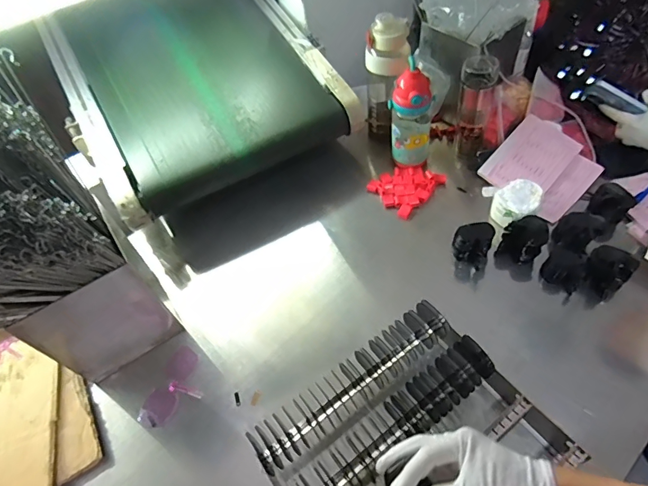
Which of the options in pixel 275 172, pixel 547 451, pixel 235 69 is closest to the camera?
pixel 547 451

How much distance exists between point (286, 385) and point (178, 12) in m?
0.835

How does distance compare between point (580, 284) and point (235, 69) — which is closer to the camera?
point (580, 284)

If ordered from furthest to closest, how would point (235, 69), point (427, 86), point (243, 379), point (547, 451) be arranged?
point (235, 69) → point (427, 86) → point (243, 379) → point (547, 451)

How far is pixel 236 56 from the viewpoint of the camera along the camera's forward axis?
0.900 m

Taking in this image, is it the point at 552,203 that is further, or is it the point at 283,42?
the point at 283,42

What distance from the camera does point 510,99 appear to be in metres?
0.839

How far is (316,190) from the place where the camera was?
1.034 metres

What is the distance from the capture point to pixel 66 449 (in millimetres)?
606

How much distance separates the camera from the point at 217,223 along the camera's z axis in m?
1.035

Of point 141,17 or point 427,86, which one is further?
point 141,17

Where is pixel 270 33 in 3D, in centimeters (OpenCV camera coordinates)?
(-11.5, -45.7, 93.0)

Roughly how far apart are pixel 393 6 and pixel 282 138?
1.708 ft

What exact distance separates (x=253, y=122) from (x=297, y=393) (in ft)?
1.607

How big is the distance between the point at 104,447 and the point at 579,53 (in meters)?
1.150

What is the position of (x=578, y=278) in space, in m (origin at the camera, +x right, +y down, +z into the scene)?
(0.401, 0.055, 0.638)

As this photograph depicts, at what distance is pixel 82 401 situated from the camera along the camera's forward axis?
2.137 ft

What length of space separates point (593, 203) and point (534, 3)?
0.431m

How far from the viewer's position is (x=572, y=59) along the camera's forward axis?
88.7cm

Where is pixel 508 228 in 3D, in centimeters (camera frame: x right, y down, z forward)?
(30.8, -2.4, 68.5)

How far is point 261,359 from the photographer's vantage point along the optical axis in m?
0.649

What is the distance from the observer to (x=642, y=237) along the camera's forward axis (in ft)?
2.277

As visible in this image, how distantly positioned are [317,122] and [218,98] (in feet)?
0.657
